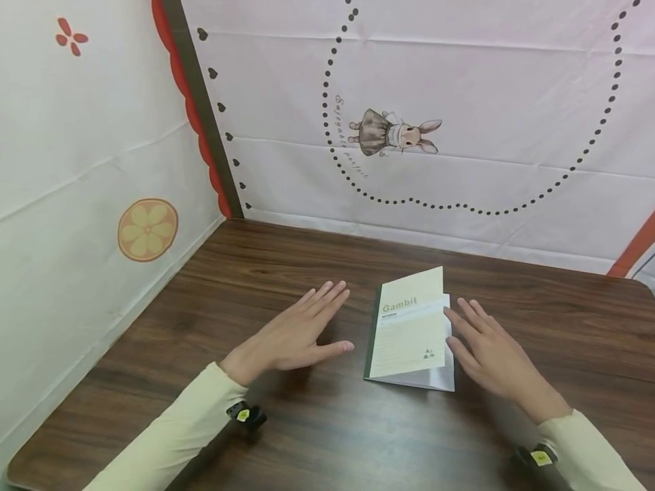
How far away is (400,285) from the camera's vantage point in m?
0.602

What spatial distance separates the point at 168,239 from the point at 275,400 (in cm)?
40.0

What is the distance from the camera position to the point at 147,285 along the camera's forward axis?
0.652 m

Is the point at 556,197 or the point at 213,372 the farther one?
the point at 556,197

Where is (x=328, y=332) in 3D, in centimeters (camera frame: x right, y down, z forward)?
(0.3, 17.2, 57.5)

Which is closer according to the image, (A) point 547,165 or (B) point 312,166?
(A) point 547,165

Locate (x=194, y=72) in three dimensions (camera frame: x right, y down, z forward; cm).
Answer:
(-23.4, -34.2, 60.5)

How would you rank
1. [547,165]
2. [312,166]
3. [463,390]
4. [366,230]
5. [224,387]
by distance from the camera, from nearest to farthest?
[224,387] < [463,390] < [547,165] < [312,166] < [366,230]

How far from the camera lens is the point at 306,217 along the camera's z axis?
2.598 ft

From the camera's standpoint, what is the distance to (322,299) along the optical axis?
1.671ft

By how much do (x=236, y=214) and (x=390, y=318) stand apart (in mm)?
500

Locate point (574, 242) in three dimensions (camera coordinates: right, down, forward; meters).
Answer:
(0.515, -0.006, 0.618)

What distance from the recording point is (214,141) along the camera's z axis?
70.4cm

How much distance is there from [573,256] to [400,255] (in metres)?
0.372

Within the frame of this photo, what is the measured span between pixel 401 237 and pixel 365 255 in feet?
0.340

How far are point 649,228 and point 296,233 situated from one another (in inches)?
29.22

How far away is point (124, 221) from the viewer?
578 millimetres

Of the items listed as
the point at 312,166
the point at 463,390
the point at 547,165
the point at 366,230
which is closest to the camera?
the point at 463,390

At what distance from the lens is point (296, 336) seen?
449 millimetres

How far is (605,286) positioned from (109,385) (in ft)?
3.095

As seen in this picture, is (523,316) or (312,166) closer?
(523,316)

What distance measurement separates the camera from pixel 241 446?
18.07 inches

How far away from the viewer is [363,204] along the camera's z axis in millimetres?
721
